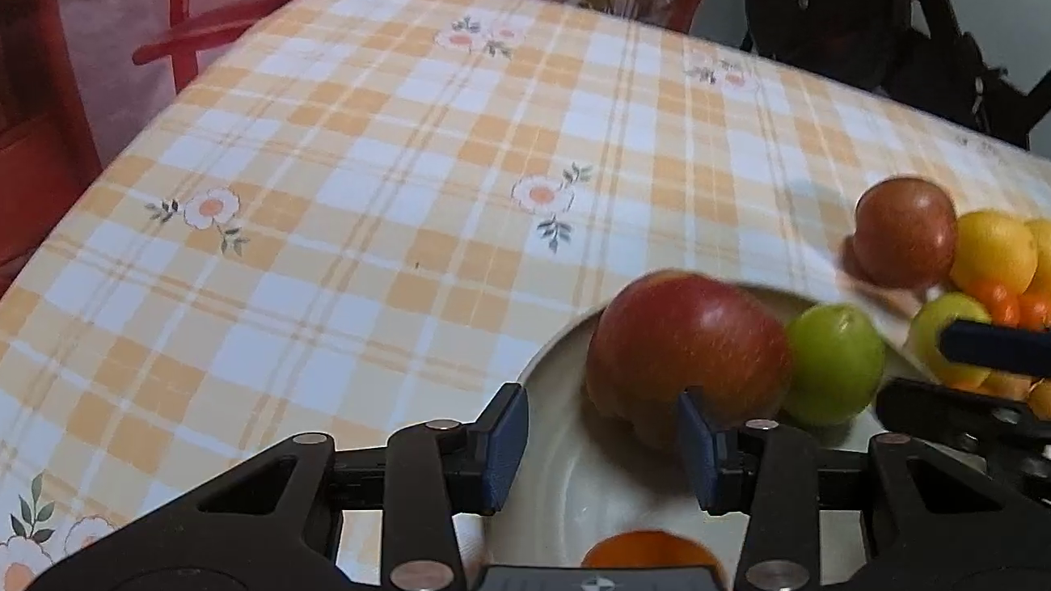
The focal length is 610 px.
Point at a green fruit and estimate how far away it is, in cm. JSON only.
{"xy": [839, 352], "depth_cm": 20.7}
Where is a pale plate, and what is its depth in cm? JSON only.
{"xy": [588, 483], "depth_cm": 19.2}
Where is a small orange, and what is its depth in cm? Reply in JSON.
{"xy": [1041, 312], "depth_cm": 27.7}
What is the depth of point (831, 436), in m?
0.23
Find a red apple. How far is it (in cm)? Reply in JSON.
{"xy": [673, 330], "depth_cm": 18.2}
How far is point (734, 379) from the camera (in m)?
0.18
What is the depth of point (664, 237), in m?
0.30
